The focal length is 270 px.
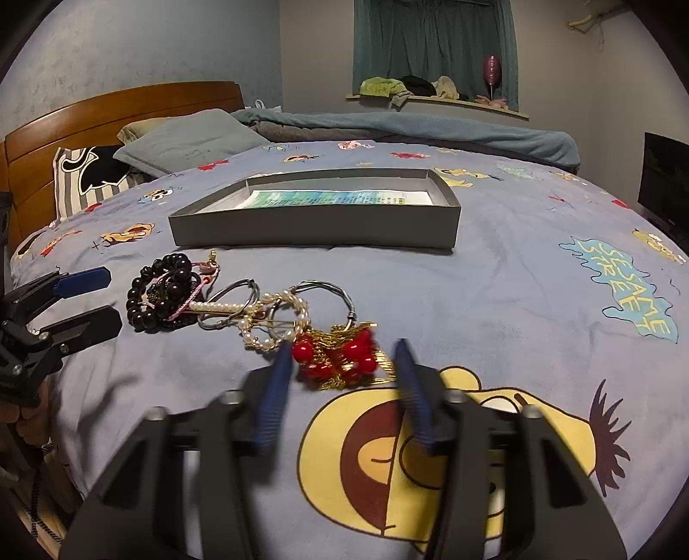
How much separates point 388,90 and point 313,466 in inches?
94.28

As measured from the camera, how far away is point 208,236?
0.777 feet

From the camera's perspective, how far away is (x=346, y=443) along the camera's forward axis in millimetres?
92

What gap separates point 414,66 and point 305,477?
3.081m

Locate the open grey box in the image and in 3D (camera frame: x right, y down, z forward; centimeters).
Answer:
[315,233], at (-2.2, -4.1, 21.6)

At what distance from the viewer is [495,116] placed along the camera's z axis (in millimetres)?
1626

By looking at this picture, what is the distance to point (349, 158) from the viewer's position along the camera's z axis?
696mm

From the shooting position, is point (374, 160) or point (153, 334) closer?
point (153, 334)

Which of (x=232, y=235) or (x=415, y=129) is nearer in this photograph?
(x=232, y=235)

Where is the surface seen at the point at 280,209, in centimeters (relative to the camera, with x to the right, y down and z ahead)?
(-5.0, -6.0, 20.8)

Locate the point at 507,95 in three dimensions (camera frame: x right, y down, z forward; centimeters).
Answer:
(141.6, -159.0, 149.1)

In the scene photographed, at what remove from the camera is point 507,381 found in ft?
0.320

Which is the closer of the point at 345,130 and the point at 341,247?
the point at 341,247

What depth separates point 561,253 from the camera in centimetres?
18.5

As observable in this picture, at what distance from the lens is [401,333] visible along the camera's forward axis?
0.132 meters

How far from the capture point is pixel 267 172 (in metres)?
0.590

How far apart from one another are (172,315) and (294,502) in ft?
0.455

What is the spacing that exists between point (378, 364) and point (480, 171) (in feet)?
2.006
